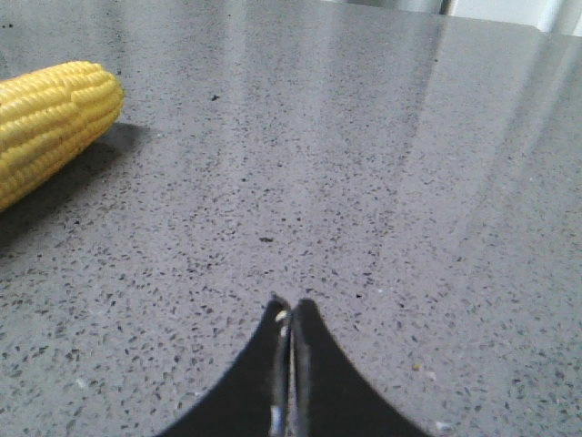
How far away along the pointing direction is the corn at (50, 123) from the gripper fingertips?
Something like 0.103 m.
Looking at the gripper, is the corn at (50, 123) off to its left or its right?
Looks like left.
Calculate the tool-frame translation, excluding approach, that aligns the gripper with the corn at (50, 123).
It's 0.108 m left and 0.036 m up in the gripper's frame.
